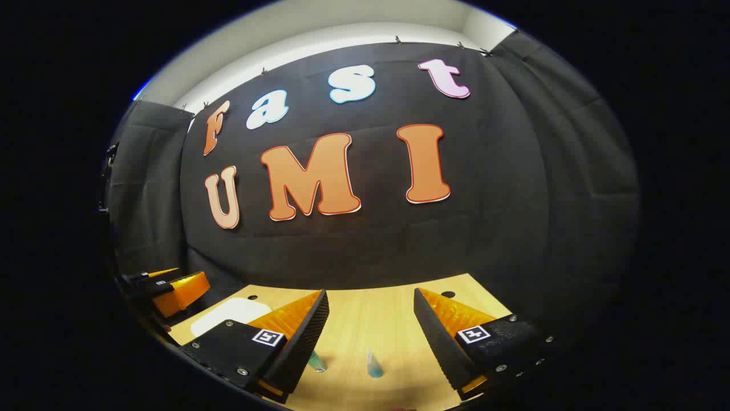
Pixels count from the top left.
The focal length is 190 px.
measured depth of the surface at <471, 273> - 0.649 metres
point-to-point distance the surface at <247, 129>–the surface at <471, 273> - 1.191 metres
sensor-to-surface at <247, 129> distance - 0.600 metres
